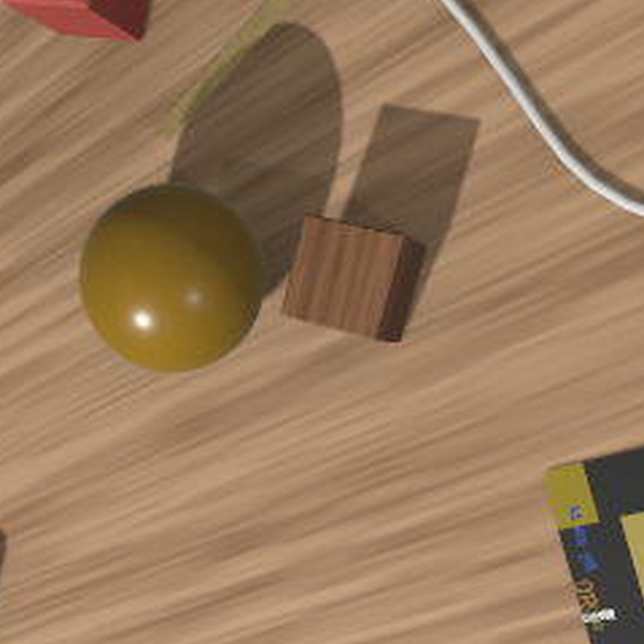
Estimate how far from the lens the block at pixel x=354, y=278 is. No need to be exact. 0.25 metres.
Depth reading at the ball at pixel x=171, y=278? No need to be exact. 0.24 metres.
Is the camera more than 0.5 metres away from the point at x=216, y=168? No.
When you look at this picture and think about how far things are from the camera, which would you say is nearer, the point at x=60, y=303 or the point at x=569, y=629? The point at x=569, y=629.
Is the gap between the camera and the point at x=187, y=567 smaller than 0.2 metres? No.
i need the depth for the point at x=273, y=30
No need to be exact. 0.29 metres.
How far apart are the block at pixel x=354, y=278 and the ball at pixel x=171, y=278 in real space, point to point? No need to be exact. 0.05 metres.
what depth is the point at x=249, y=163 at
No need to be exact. 0.29 metres.
